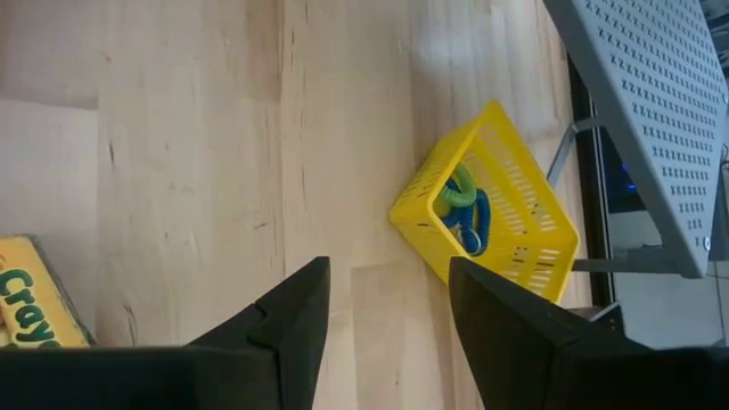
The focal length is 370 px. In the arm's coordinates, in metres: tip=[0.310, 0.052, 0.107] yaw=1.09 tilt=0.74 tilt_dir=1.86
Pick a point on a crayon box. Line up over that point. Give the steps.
Crayon box: pixel (27, 302)
Where the gripper would land: (260, 262)
Error right in the image: about -0.096 m
Error up in the image: about -0.013 m
Image right, in the arm's axes = (cos(yaw), sin(yaw)) = (cos(1.09), sin(1.09)) = (0.462, 0.887)
Image up, in the arm's axes = (-sin(yaw), cos(yaw)) = (-0.887, 0.462)
Move = error right * image right + error up * image up = -0.096 * (0.462, 0.887) + (-0.013) * (-0.887, 0.462) = (-0.033, -0.091) m
Goal = tip + move = (0.310, 0.052) + (-0.033, -0.091) = (0.277, -0.039) m
Length of the move = sqrt((-0.033)^2 + (-0.091)^2) = 0.097 m
Lined up before the move (within 0.02 m)? 0.097 >= 0.02, so no
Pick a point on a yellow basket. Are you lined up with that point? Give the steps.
Yellow basket: pixel (500, 216)
Where the gripper would land: (260, 262)
Error right in the image: about 0.217 m
Error up in the image: about 0.040 m
Image right, in the arm's axes = (cos(yaw), sin(yaw)) = (cos(1.09), sin(1.09)) = (0.462, 0.887)
Image up, in the arm's axes = (-sin(yaw), cos(yaw)) = (-0.887, 0.462)
Move = error right * image right + error up * image up = 0.217 * (0.462, 0.887) + 0.040 * (-0.887, 0.462) = (0.065, 0.211) m
Goal = tip + move = (0.310, 0.052) + (0.065, 0.211) = (0.375, 0.263) m
Length of the move = sqrt(0.065^2 + 0.211^2) = 0.221 m
Lined up (within 0.02 m)? 0.221 >= 0.02, so no
